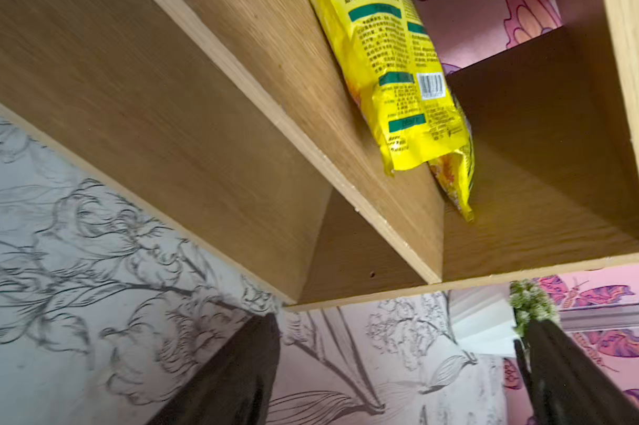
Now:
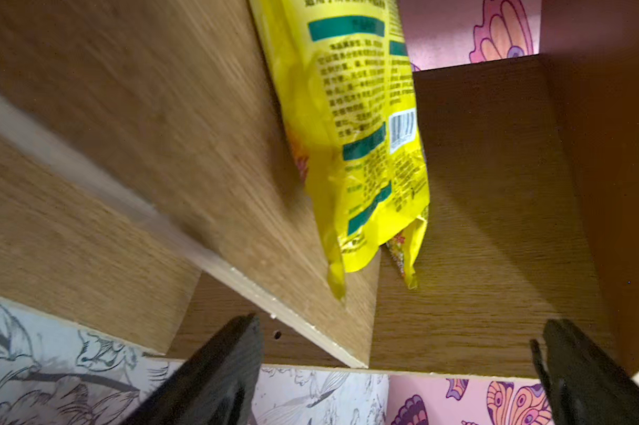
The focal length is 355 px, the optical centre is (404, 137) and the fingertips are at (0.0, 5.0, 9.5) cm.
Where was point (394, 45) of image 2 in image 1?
[412, 25]
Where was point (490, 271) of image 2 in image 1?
[532, 196]
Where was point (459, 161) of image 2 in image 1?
[500, 124]
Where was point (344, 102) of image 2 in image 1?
[375, 52]
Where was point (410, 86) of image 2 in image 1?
[434, 56]
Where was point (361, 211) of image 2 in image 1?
[398, 118]
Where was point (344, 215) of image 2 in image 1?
[385, 118]
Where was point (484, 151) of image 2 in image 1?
[520, 111]
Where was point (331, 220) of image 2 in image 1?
[377, 122]
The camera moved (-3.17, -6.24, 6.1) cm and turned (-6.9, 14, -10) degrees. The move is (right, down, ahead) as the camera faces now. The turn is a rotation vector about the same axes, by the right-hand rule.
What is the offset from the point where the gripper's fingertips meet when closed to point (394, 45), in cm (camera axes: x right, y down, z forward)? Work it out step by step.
In image 1: (412, 25)
Lens distortion: small
With the camera's turn undone = (412, 25) rotated by (6.9, -14, 10) degrees = (347, -31)
Parallax in y = -31 - 45 = -76 px
Pixels from centre = -31 - 137 = -168 px
Depth = (focal length * move down - pixels from centre * move ahead) / parallax = (355 * (-6.24) - (-168) * 6.1) / (-76) = (-2215.2 - (-1024.8)) / (-76) = -1190.4 / (-76) = 15.7 cm
Right of the camera: about -0.5 cm
Down from the camera: about -3.8 cm
From the fingertips = (right, down, depth) - fingertips = (-0.5, -3.8, 15.7) - (0.0, 5.0, 9.5) = (-0.5, -8.8, 6.2) cm
Would the fingertips close on that exact spot? no
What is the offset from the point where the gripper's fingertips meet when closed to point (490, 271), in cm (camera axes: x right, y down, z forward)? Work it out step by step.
In image 1: (532, 196)
Lens distortion: small
With the camera's turn undone = (532, 196) rotated by (6.9, -14, 10) degrees = (432, 163)
Parallax in y = 163 - 271 = -108 px
Pixels from centre = 163 - 137 = 26 px
Depth = (focal length * move down - pixels from centre * move ahead) / parallax = (355 * (-6.24) - 26 * 6.1) / (-108) = (-2215.2 - 158.6) / (-108) = -2373.8 / (-108) = 22.0 cm
Right of the camera: about 5.3 cm
Down from the camera: about 7.8 cm
From the fingertips = (right, down, depth) - fingertips = (5.3, 7.8, 22.0) - (0.0, 5.0, 9.5) = (5.3, 2.8, 12.5) cm
Would the fingertips close on that exact spot? no
